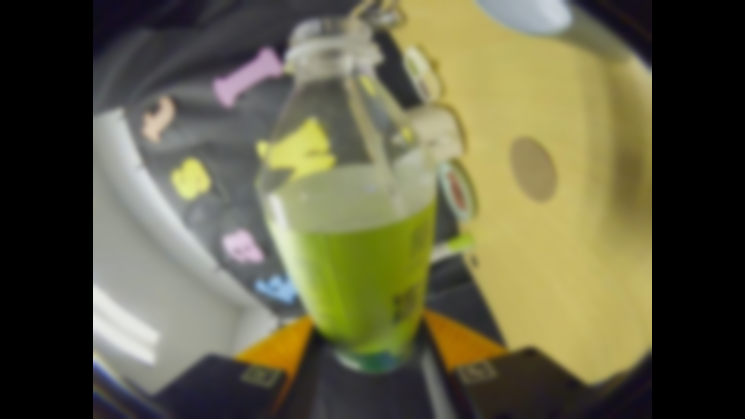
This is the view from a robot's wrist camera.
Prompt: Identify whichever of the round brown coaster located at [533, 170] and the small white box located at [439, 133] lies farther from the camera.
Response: The small white box

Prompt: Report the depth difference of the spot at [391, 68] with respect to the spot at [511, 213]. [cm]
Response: About 15.7 centimeters

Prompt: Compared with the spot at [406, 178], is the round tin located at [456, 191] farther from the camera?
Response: Yes

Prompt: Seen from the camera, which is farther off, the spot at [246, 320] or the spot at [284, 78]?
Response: The spot at [246, 320]

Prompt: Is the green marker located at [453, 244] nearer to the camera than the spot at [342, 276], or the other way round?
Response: The spot at [342, 276]

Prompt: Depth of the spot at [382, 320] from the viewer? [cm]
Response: About 8.0 centimeters

